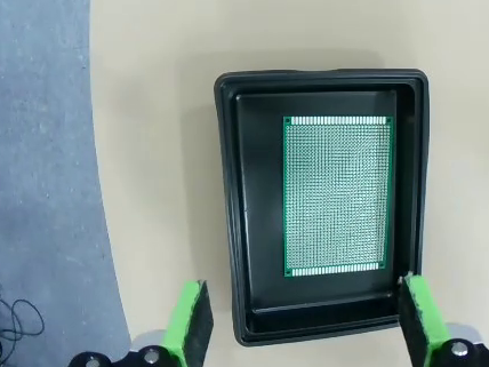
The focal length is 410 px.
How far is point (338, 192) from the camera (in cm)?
29.6
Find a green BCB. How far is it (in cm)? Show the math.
Location: (337, 194)
Opposite edges: (338, 116), (338, 272)
Span in pixels = 272 - 116 = 156 px
Physical span ~ 11.9 cm
Distance = focal length * physical span / span in pixels = 410 * 11.9 / 156 = 31.3 cm
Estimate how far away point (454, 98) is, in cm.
30.1
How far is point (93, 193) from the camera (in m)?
1.109
